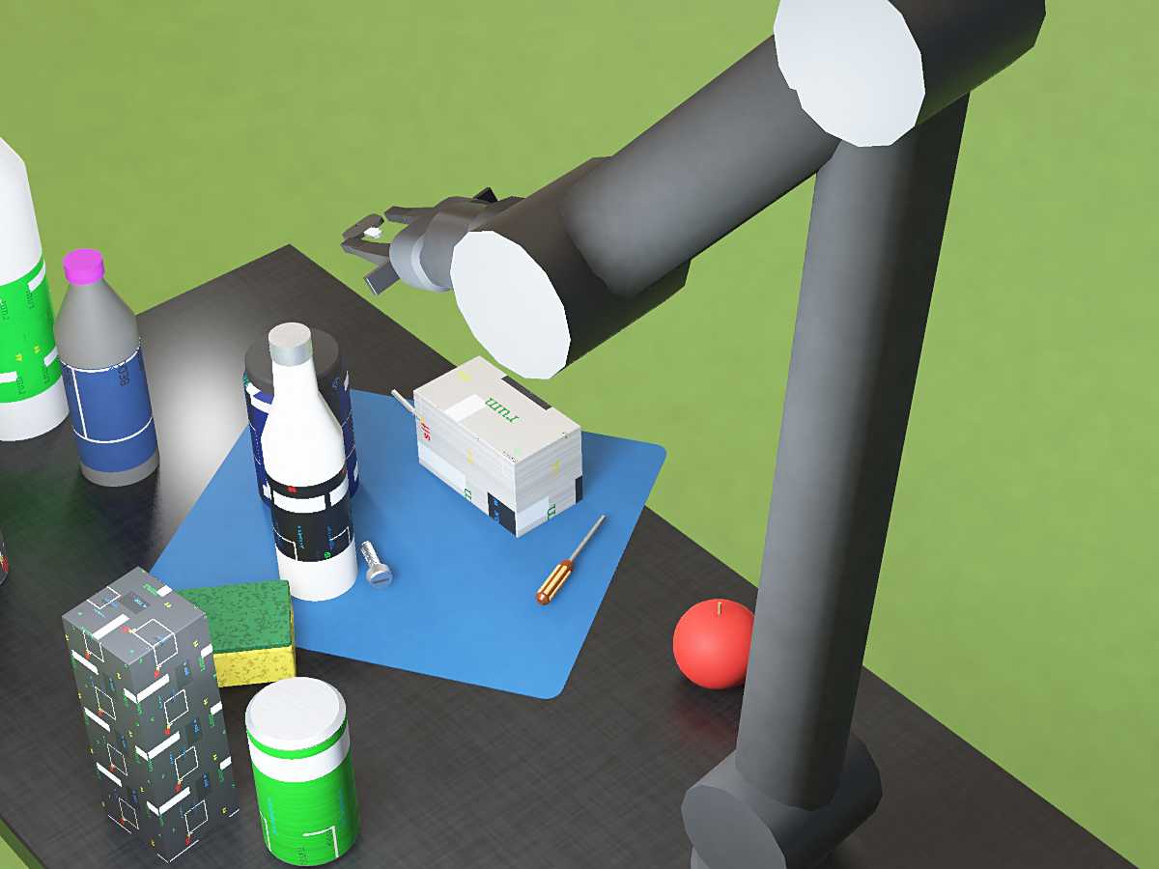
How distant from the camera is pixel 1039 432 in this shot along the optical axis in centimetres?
297.5

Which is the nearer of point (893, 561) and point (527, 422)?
point (527, 422)

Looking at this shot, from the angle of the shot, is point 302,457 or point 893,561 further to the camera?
point 893,561

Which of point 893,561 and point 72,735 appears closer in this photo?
point 72,735

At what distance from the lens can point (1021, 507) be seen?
286.5 cm

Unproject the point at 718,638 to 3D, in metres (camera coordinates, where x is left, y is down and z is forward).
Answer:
(-0.099, 0.146, 1.696)

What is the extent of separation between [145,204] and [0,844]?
3.949ft

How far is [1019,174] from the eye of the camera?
135.04 inches

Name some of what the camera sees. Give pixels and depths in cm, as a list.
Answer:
- can [303,770]: 154.9 cm
- key [365,228]: 154.0 cm

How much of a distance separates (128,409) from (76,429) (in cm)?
5.0

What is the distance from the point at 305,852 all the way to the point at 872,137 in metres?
0.72

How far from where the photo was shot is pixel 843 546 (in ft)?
4.34

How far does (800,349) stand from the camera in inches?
49.35

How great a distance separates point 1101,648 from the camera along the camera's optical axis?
8.777 ft

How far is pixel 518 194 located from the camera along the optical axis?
341.8 centimetres

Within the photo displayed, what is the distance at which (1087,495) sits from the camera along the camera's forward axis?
9.444 feet

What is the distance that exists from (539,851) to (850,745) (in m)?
0.24

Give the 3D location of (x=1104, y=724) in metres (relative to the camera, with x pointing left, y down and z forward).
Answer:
(-0.570, 0.315, 2.584)
